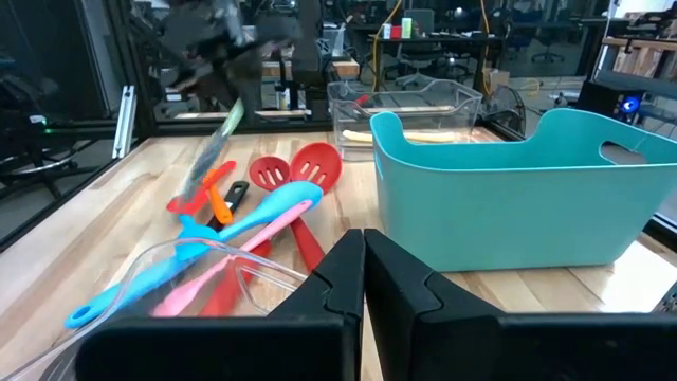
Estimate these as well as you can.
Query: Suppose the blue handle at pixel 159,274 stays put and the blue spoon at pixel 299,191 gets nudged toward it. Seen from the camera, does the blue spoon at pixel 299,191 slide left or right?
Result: left
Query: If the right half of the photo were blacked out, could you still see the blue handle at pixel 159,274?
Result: yes
